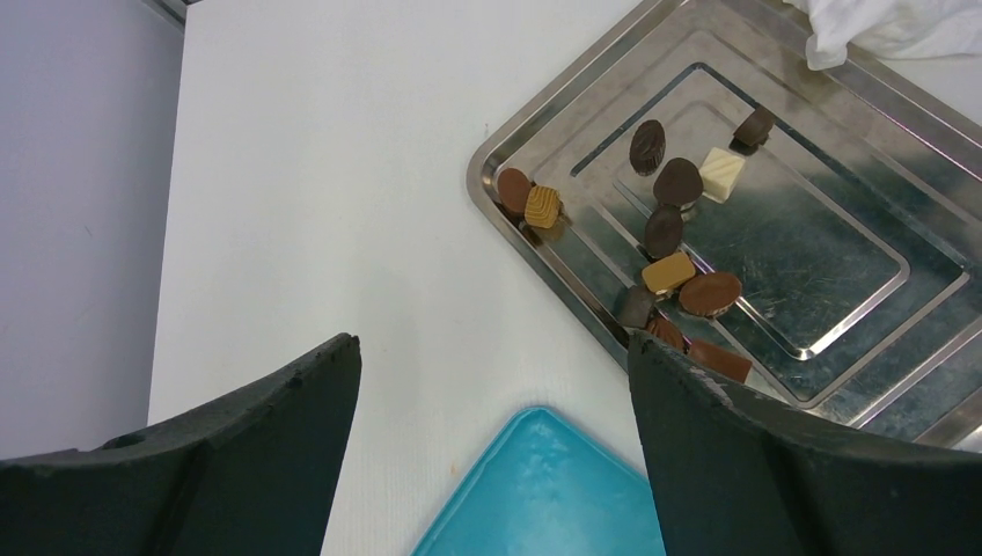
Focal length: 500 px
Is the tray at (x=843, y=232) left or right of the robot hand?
right
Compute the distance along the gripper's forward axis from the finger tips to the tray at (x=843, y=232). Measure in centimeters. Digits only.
14.1
